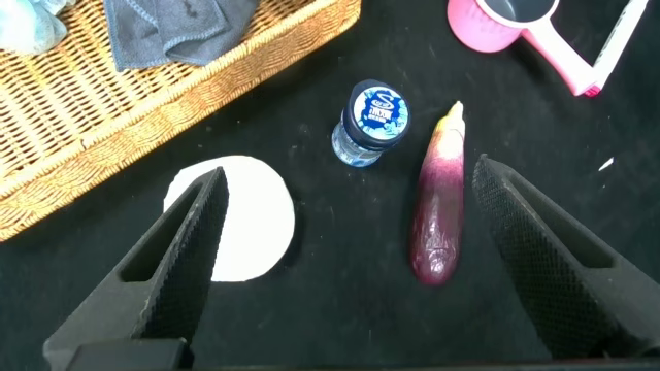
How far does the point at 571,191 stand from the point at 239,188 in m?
0.321

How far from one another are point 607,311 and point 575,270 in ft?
0.034

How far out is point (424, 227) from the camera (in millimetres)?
272

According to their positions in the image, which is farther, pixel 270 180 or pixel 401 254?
pixel 401 254

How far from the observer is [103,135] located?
0.738 feet

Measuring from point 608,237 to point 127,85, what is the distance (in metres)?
0.477

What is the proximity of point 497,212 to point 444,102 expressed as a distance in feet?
0.806

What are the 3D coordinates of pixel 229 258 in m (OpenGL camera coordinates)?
(-0.077, -0.061, -0.274)

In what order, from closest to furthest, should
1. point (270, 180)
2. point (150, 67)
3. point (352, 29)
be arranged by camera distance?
point (270, 180) → point (150, 67) → point (352, 29)

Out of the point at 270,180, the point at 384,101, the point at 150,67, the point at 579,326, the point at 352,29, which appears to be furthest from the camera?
the point at 352,29

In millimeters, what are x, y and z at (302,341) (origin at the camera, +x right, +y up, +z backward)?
(-17, -132, -279)

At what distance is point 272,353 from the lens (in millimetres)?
275

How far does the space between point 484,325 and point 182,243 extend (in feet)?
0.995

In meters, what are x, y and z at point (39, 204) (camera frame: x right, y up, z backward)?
(-0.218, -0.016, -0.254)

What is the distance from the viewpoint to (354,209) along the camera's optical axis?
30.1cm

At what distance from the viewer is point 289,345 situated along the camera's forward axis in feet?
0.909

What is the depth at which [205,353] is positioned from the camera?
0.885 ft

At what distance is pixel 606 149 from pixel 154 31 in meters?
0.453

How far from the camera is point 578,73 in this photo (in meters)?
0.281

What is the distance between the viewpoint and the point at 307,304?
28.5 centimetres

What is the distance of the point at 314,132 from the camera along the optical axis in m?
0.308

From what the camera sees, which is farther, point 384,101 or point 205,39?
point 205,39

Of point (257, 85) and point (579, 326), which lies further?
point (257, 85)
